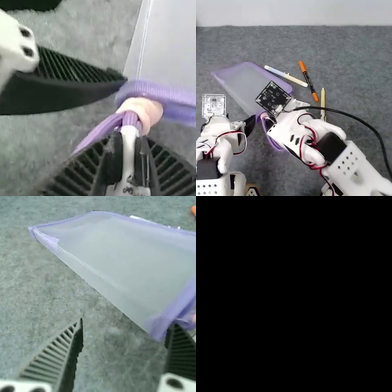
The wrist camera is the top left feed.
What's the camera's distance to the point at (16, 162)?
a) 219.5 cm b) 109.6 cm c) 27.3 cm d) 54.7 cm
c
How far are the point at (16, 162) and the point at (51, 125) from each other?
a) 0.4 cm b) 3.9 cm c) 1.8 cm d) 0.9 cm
b
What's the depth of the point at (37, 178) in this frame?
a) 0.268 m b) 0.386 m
a
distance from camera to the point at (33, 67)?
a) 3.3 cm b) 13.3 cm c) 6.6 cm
b
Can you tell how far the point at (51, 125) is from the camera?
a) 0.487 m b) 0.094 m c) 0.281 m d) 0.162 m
c
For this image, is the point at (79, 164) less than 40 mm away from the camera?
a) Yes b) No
b
